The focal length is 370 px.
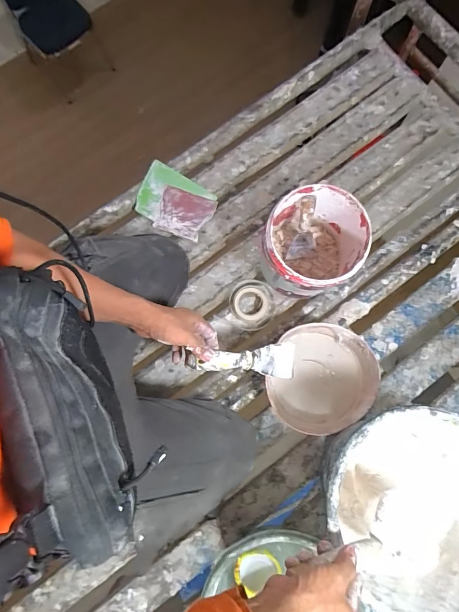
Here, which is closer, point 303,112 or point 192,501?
point 192,501

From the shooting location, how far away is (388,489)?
65.4 cm

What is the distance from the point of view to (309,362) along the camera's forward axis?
76.1cm

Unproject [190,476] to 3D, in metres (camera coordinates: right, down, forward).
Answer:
(-0.058, 0.254, 0.553)

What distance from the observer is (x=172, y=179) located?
847mm

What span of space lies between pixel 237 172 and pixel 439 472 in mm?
710

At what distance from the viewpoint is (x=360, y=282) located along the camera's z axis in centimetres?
80.9

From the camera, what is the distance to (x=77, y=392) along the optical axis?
300mm

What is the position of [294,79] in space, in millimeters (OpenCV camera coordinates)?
(156, -544, 897)

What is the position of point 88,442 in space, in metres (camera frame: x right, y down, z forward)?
(-0.108, 0.105, 0.284)

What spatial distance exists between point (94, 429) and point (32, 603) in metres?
0.663

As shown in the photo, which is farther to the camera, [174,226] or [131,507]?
[174,226]

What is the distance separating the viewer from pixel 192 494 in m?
0.548

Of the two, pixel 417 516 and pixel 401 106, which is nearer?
pixel 417 516

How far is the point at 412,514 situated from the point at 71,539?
59.8 cm

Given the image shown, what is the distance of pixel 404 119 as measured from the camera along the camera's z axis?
873 millimetres

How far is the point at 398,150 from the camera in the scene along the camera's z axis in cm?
86.8

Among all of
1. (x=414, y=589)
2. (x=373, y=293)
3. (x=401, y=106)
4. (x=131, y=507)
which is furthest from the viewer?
(x=401, y=106)

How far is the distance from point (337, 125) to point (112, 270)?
0.643 metres

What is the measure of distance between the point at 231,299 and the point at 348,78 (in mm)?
605

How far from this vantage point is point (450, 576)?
1.794ft

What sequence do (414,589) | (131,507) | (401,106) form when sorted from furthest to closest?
(401,106) → (414,589) → (131,507)

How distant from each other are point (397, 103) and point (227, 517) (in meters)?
0.981
